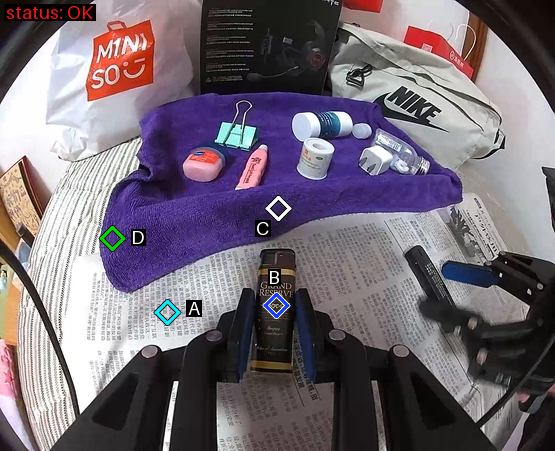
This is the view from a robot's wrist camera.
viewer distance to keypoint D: 4 in
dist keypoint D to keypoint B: 4 in
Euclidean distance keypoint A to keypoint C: 4 in
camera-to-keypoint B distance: 5 in
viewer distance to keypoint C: 5 in
